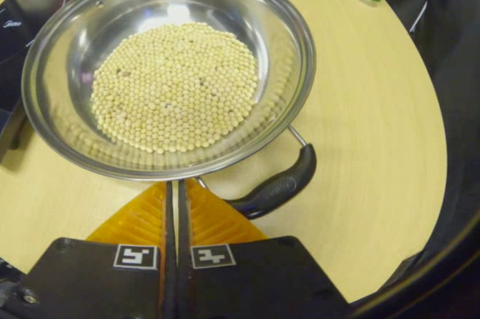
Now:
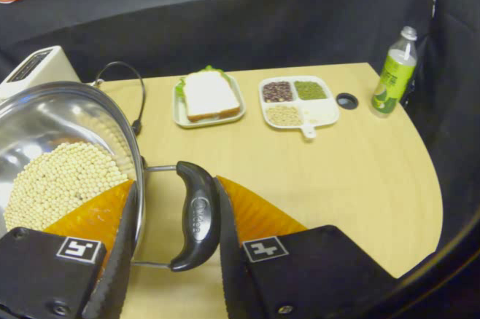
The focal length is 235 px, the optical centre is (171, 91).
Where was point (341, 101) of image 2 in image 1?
out of view
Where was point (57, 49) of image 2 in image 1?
out of view
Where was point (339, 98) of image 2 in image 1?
out of view
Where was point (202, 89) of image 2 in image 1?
out of view
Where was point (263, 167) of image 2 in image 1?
out of view
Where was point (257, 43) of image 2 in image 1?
out of view
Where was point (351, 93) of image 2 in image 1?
out of view
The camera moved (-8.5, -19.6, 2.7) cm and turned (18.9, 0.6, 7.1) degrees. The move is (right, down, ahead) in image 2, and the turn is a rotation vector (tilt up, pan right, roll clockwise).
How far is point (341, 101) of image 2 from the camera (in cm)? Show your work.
Same point in image 1: out of view, so can't triangulate
Estimated depth ≈ 41.9 cm
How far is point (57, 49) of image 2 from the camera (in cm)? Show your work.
Same point in image 1: out of view, so can't triangulate
Estimated depth ≈ 57.9 cm
